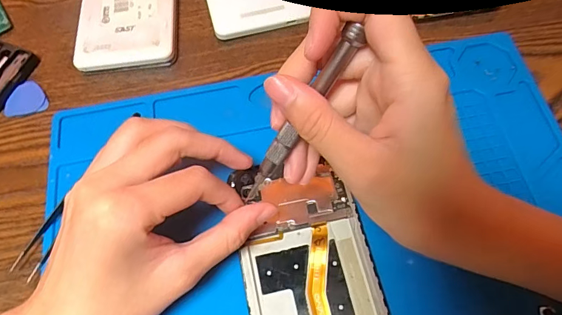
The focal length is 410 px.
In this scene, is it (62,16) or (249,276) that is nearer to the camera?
(249,276)

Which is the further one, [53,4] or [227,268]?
[53,4]

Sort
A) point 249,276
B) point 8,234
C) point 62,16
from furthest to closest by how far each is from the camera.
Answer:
1. point 62,16
2. point 8,234
3. point 249,276

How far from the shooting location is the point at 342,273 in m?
0.224

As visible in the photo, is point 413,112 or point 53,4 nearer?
point 413,112

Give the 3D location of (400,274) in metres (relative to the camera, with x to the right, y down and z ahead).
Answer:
(0.066, 0.065, 0.225)

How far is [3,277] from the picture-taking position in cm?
23.8

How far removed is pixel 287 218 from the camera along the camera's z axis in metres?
0.233

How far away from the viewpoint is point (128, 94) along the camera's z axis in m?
0.287

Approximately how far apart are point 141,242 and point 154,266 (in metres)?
0.019

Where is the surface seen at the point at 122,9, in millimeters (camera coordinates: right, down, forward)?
(-119, -111, 308)

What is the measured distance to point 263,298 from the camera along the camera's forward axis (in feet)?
0.722

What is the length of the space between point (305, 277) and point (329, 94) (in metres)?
0.101

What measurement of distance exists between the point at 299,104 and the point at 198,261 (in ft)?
0.298

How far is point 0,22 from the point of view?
31.9cm

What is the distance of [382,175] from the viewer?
16.4cm

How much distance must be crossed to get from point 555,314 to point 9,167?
1.072 ft

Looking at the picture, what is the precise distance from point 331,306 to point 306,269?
2.3cm

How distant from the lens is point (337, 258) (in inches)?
8.95

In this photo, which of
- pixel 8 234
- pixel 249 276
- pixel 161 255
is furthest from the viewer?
pixel 8 234

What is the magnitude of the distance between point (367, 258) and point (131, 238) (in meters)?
0.124

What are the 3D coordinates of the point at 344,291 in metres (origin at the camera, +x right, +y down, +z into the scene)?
(0.034, 0.072, 0.220)

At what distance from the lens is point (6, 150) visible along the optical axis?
0.274 m
